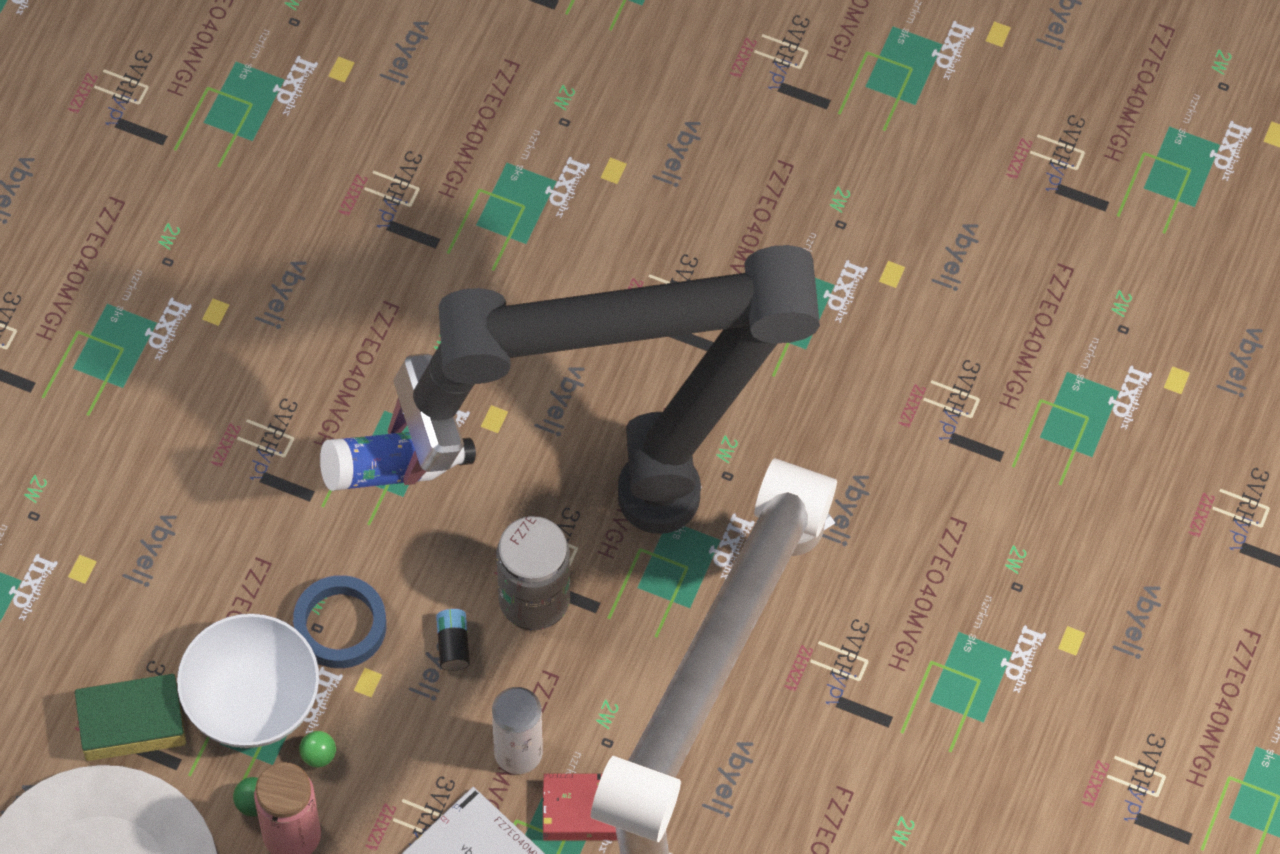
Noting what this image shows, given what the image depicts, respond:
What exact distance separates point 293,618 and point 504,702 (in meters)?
0.298

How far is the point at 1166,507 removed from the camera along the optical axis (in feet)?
15.496

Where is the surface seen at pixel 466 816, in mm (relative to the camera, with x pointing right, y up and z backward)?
(-189, -424, -4543)

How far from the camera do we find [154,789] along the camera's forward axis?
455.2 cm

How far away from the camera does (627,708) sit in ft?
15.131

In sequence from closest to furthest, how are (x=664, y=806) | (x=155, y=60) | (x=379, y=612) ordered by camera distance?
(x=664, y=806)
(x=379, y=612)
(x=155, y=60)

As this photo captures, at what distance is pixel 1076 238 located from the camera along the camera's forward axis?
486.9 cm

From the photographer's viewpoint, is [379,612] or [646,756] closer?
[646,756]

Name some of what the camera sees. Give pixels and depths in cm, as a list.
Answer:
- box [572, 809]: 453.1 cm
- bowl [248, 680]: 461.7 cm

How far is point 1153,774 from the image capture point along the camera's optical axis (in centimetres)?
458.5

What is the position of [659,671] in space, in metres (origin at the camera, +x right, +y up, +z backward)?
(0.022, -0.272, -4.631)

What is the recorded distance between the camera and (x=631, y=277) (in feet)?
15.884

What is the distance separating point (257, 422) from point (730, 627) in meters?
0.826

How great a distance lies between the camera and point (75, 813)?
14.915 feet

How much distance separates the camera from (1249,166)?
491.3 centimetres

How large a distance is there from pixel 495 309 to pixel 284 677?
21.12 inches

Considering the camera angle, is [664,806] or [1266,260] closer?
[664,806]

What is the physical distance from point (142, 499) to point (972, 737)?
0.972 m
